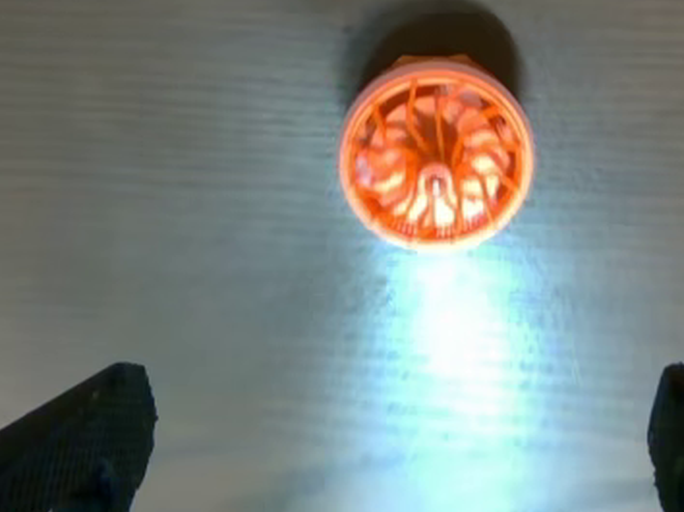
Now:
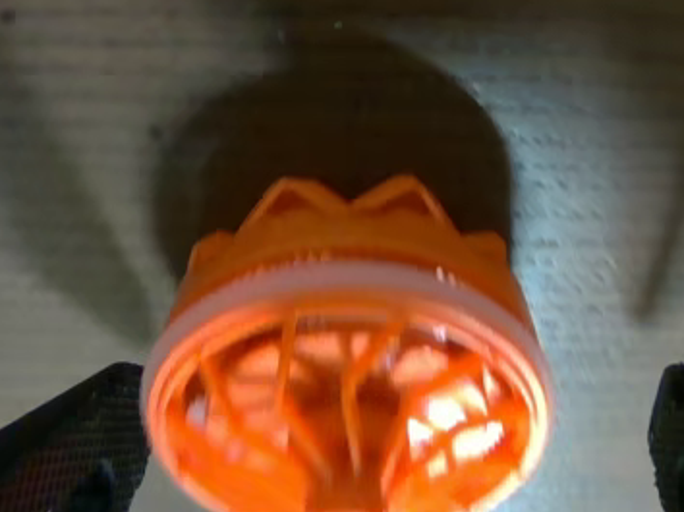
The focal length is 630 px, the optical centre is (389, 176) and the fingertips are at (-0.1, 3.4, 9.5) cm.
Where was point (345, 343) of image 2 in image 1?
[436, 103]
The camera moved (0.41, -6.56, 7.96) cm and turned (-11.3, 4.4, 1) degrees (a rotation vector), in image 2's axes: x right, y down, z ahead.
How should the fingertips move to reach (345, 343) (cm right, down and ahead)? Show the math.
Match in image 1: (436, 103)
Lens distortion: small
Without the rotation = (436, 103) rotated by (11.3, -4.4, -1) degrees = (386, -28)
Disparity in y = -28 - 343 = -371 px
Pixels from centre = -28 - 176 = -204 px
Depth = (focal length · move down - pixels from centre · move ahead) / disparity = (630 · (-6.56) - (-204) · 7.96) / (-371) = (-4132.8 - (-1623.84)) / (-371) = -2508.96 / (-371) = 6.8 cm
Right of the camera = (x - centre x) · depth / focal length = (345 - 389) · 6.8 / 630 = -0.5 cm
Down from the camera = (y - centre y) · depth / focal length = (343 - 176) · 6.8 / 630 = 1.8 cm
From the fingertips = (right, down, depth) - fingertips = (-0.5, 1.8, 6.8) - (-0.1, 3.4, 9.5) = (-0.4, -1.6, -2.7) cm
Between the fingers? no
